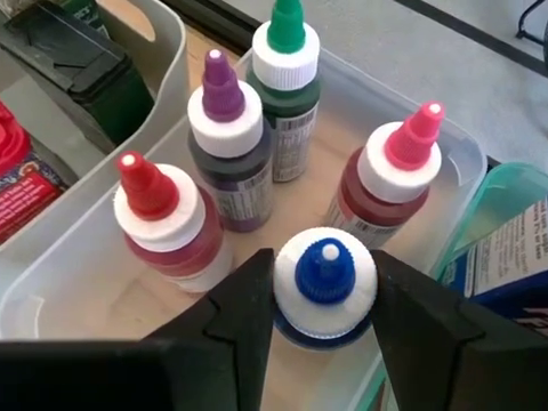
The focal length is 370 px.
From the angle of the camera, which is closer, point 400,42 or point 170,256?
point 170,256

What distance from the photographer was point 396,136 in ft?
0.400

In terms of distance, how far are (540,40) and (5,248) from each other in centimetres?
179.9

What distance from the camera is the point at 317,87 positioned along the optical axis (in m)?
0.165

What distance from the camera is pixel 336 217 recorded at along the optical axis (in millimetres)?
171

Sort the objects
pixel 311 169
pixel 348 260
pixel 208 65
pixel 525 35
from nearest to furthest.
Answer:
pixel 348 260 → pixel 208 65 → pixel 311 169 → pixel 525 35

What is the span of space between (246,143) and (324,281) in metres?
0.071

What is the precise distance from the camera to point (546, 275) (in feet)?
0.309

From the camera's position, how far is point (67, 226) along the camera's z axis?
174mm

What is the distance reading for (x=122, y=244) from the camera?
0.599 ft

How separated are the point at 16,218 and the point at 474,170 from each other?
0.672 feet

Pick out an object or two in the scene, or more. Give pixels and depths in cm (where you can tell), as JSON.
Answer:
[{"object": "red-capped bottle", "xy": [160, 228], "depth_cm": 11.7}, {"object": "blue-capped white-shouldered dropper bottle", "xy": [323, 284], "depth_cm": 8.6}, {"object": "clear plastic tub", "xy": [75, 290]}]

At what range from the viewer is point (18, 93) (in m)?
0.251

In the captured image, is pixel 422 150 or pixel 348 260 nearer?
pixel 348 260

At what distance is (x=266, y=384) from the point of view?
0.615ft

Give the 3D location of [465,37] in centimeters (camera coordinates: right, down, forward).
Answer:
(75.0, -65.9, 140.6)

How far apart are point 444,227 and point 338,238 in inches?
3.22

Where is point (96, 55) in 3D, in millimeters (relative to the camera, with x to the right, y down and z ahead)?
(-75, -63, 158)
